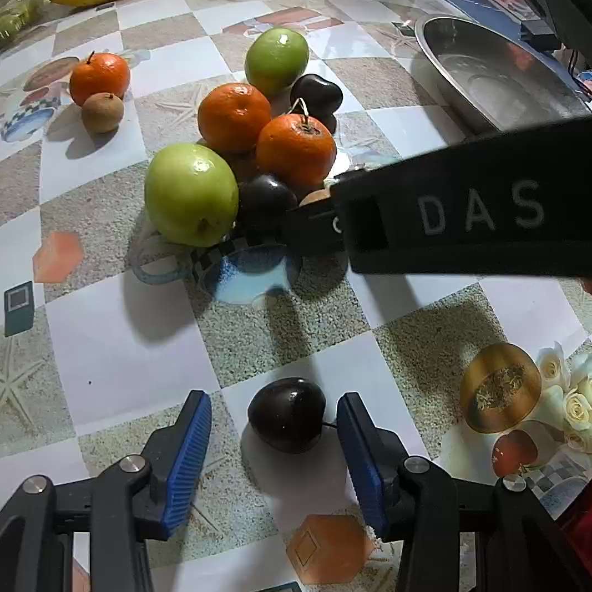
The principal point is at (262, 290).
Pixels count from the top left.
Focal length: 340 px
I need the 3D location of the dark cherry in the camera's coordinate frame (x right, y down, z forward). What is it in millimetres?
(6, 38, 111)
